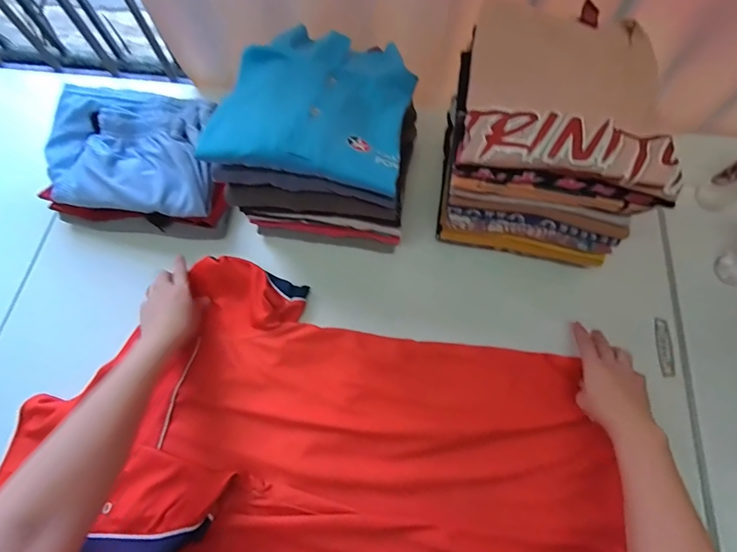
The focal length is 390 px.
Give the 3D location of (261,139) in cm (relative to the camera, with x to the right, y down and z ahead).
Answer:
(-10.8, -13.8, 38.9)

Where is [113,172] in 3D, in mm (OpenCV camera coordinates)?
(-348, -142, 529)

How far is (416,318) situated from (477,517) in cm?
25.3

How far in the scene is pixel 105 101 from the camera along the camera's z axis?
566 mm

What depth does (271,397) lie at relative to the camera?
494 mm

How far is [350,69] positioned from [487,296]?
34.9 cm

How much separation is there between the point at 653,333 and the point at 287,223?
1.687 feet

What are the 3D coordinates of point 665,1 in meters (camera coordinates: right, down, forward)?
(0.373, -0.346, 0.487)

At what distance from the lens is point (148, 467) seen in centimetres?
45.7

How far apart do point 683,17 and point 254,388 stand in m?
0.732

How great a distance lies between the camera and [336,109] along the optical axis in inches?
16.79

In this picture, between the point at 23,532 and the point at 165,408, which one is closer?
the point at 23,532

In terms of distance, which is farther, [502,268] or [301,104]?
[502,268]

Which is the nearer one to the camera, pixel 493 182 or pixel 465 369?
pixel 493 182

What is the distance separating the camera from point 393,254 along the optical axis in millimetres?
573

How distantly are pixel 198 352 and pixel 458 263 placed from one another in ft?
1.247

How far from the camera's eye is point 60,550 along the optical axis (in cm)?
27.4

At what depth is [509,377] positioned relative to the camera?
0.499m

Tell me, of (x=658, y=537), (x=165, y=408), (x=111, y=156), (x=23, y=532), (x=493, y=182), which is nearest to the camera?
(x=23, y=532)

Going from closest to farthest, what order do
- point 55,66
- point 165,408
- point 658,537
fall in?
point 658,537 < point 165,408 < point 55,66

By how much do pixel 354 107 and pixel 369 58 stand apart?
0.094 meters

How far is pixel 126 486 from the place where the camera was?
17.51 inches

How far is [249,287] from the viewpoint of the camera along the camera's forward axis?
20.68 inches
